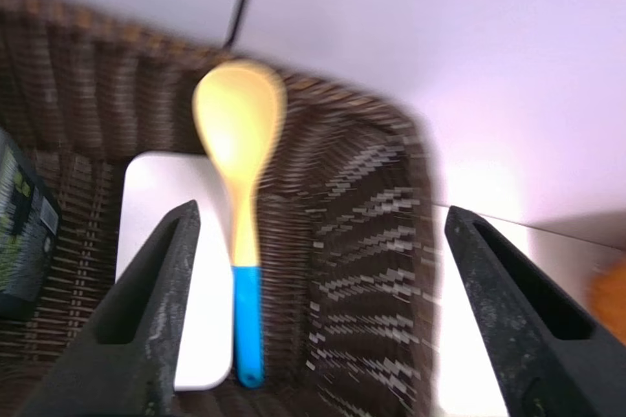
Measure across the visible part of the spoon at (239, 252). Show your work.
Actual size ≈ 18.2 cm
Endpoints: (239, 60), (239, 381)
Size in the image = 381 - 60 = 321 px
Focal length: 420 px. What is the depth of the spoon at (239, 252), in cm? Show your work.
Depth = focal length * actual size / size in the image = 420 * 18.2 / 321 = 23.8 cm
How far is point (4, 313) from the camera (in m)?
0.197
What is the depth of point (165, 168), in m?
0.255
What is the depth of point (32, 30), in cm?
19.1
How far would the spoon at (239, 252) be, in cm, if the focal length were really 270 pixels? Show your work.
Depth = focal length * actual size / size in the image = 270 * 18.2 / 321 = 15.3 cm
